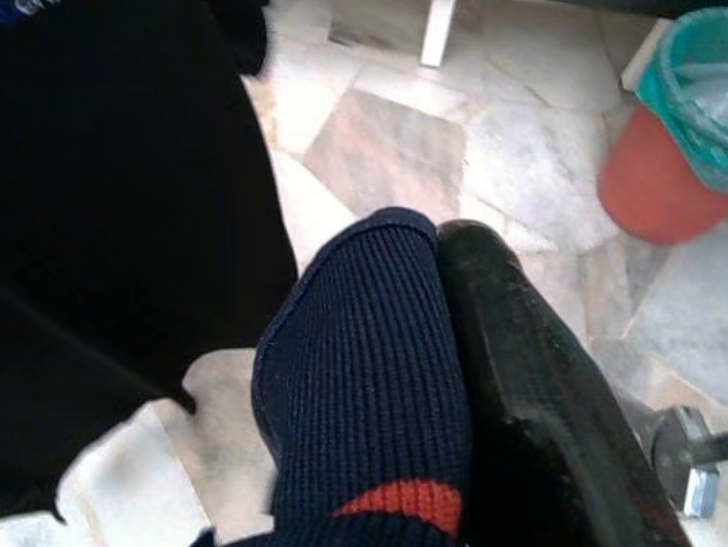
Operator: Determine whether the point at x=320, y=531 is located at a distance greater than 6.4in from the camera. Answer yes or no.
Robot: No
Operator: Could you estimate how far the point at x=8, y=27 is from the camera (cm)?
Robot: 24.3
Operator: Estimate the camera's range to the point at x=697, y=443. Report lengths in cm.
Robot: 36.0
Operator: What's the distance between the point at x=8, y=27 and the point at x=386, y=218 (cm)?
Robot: 25.0
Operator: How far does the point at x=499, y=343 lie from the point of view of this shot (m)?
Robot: 0.063
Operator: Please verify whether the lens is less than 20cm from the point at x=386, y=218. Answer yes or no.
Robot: Yes
